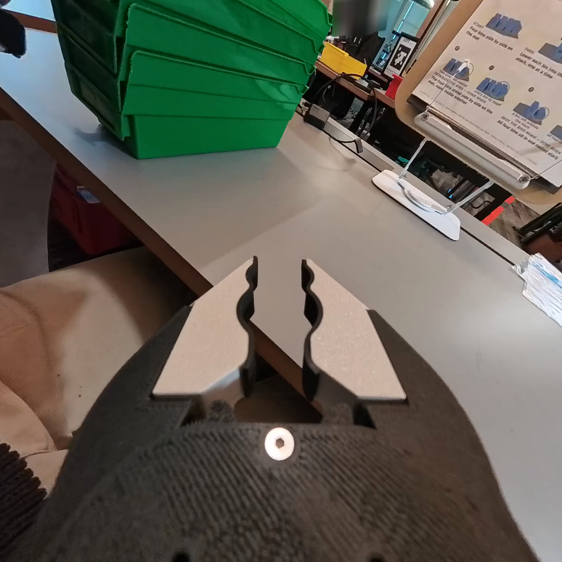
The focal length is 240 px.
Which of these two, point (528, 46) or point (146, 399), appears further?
point (528, 46)

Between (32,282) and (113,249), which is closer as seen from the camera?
(32,282)

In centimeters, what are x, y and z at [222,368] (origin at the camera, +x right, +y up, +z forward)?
(-1.7, -2.6, 7.0)

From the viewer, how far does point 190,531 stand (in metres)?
0.039

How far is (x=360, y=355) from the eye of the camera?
74mm

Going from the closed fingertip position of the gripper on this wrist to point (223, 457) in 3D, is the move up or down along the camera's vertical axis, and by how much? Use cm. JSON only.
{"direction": "down", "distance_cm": 5.0}

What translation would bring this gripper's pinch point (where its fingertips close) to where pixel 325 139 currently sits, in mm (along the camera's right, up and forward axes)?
(112, 344, 445)

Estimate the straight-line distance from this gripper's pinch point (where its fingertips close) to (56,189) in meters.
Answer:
0.959

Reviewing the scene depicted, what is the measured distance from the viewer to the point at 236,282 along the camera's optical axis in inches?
4.26

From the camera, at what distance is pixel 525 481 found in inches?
8.01

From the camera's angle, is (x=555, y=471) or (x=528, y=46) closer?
(x=555, y=471)

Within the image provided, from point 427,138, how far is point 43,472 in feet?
2.176

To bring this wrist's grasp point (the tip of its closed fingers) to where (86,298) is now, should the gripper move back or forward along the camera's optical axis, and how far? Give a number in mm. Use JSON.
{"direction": "forward", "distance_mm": 98}

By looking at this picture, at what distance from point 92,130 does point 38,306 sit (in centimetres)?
20.4

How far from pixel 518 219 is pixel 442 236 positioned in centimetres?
589.1

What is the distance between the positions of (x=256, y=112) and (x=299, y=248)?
218 mm

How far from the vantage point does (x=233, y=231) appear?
0.852 feet

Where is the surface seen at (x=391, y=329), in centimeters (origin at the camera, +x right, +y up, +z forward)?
(3.9, -1.7, 8.4)

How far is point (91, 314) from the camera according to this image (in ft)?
0.797

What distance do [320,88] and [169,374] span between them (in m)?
2.131

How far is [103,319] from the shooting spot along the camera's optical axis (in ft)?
0.804

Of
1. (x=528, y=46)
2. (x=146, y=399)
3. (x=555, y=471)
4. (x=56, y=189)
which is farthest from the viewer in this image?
(x=56, y=189)

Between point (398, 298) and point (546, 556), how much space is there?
0.223 m

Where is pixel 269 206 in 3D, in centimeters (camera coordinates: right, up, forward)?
(-1.6, 10.1, 31.7)

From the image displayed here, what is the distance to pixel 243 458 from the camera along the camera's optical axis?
0.156 ft

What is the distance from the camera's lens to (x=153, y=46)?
19.7 centimetres

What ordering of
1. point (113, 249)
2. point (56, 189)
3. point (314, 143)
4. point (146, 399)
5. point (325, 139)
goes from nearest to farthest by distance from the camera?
1. point (146, 399)
2. point (314, 143)
3. point (325, 139)
4. point (56, 189)
5. point (113, 249)
